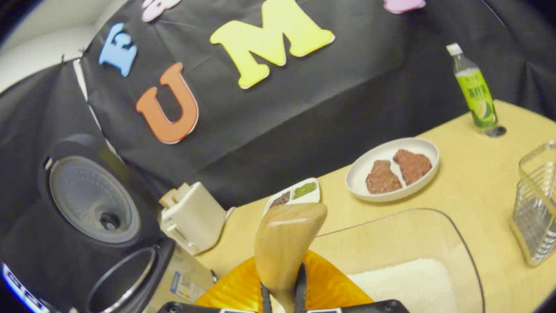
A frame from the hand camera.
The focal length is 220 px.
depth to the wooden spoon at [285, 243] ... 9.0cm
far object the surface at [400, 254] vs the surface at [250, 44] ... the surface at [250, 44]
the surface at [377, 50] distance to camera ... 51.2cm
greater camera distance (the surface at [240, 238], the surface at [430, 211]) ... the surface at [240, 238]
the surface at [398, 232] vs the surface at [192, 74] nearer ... the surface at [398, 232]
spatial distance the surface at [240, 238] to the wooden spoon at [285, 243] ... 46.0cm
